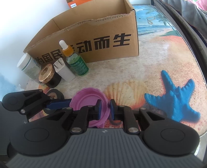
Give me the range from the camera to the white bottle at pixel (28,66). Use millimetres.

197 mm

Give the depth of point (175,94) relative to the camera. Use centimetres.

14.4 cm

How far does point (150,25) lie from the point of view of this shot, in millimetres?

266 mm

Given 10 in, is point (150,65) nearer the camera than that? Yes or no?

Yes

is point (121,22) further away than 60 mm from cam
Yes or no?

Yes

